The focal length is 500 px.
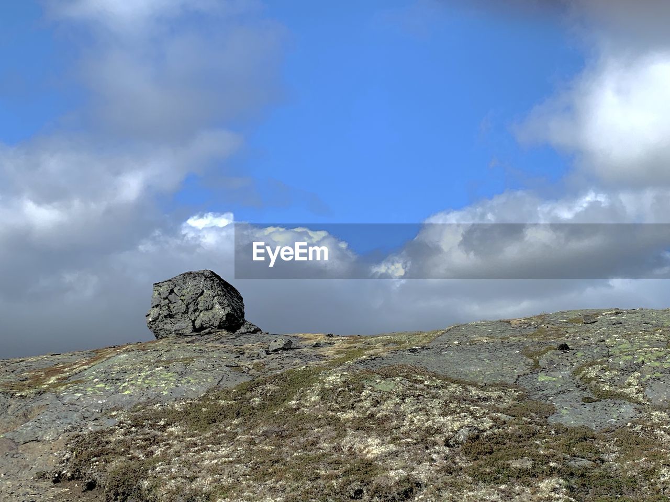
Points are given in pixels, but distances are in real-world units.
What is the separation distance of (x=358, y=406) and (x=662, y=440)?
1726 cm

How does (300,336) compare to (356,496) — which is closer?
(356,496)

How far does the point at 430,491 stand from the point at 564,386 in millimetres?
18323

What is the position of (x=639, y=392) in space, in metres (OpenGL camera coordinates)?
(20.13, -9.35, -33.12)

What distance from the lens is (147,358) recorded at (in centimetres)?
4906

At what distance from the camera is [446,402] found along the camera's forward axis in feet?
108

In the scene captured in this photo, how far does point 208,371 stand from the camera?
4219 centimetres

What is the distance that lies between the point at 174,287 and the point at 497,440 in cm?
5131

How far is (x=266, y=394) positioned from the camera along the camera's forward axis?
123 ft

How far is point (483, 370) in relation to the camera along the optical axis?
4069 cm

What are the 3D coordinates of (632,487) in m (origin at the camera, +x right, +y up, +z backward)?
(13.39, -10.67, -22.61)

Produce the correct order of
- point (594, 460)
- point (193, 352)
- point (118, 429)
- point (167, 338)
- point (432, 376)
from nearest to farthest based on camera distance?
1. point (594, 460)
2. point (118, 429)
3. point (432, 376)
4. point (193, 352)
5. point (167, 338)

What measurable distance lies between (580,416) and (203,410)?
80.9 feet

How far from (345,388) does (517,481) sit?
603 inches

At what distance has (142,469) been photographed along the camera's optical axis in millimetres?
27609

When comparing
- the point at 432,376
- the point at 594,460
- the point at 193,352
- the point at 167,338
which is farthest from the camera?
the point at 167,338

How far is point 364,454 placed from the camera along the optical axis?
88.6 ft

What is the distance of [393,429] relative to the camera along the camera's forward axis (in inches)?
1176

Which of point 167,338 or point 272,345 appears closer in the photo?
point 272,345

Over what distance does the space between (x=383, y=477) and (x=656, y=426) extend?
16.4m

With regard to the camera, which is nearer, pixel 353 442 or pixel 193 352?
pixel 353 442

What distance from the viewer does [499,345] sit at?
47.6 metres

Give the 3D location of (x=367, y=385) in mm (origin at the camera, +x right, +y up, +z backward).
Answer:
(2338, -9752, -36438)
